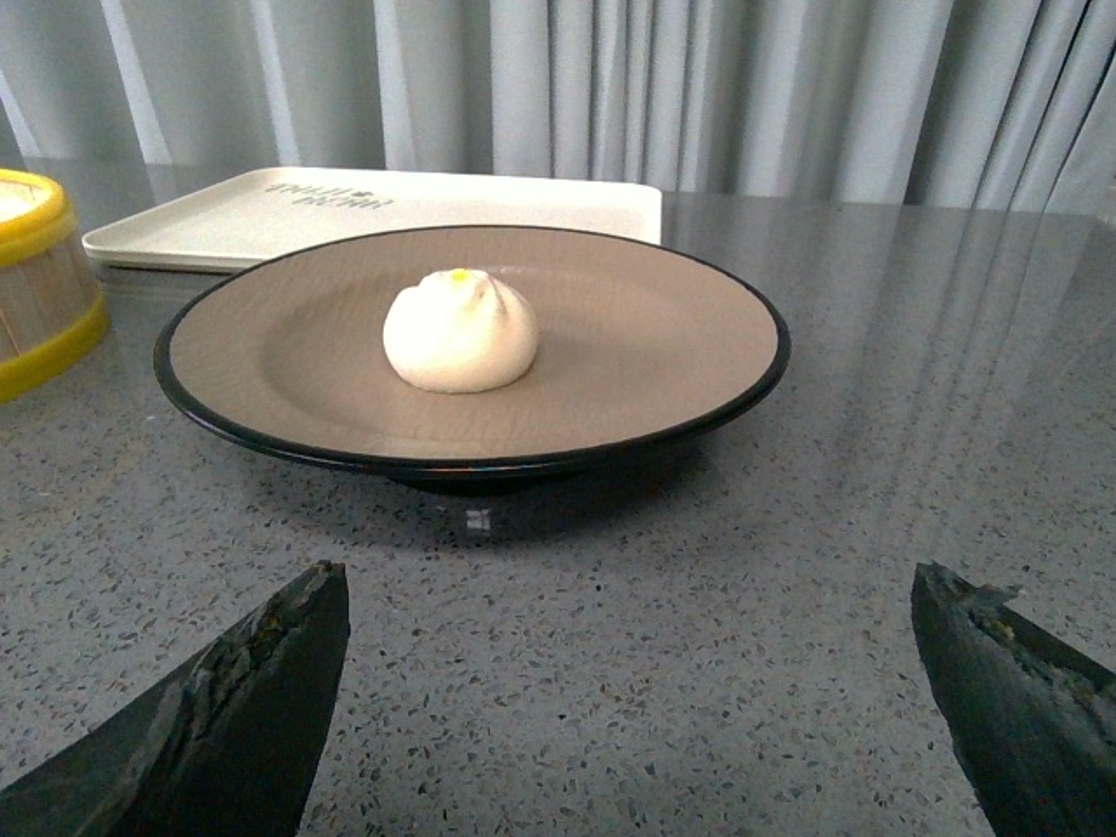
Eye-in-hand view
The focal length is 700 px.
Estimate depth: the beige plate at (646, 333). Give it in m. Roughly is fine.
about 0.30 m
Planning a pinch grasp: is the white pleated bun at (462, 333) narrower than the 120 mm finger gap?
yes
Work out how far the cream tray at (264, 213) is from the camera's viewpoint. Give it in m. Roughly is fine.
about 0.57 m
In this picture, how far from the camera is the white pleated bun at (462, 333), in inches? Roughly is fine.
about 10 in
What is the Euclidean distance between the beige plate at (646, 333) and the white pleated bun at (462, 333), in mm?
about 87 mm
